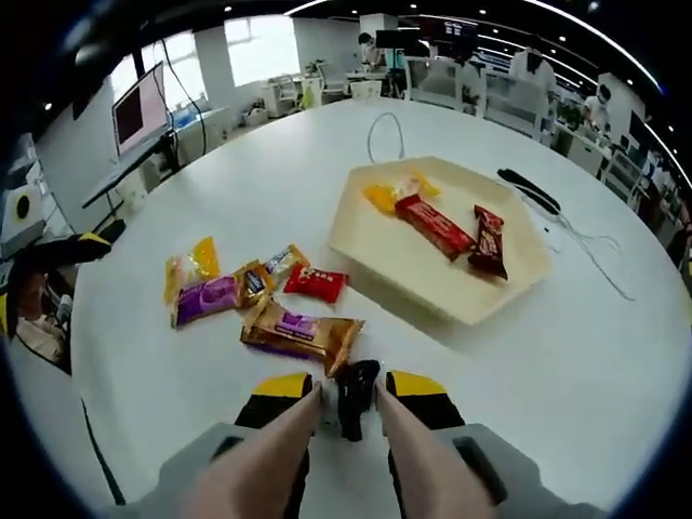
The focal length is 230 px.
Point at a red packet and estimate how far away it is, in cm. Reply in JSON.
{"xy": [318, 283], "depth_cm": 16.8}
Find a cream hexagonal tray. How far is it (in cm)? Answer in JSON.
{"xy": [375, 240], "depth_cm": 20.1}
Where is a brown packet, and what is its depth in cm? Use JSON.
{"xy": [273, 329], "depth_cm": 13.8}
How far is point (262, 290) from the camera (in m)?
0.17
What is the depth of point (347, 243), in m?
0.20
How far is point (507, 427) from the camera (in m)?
0.10
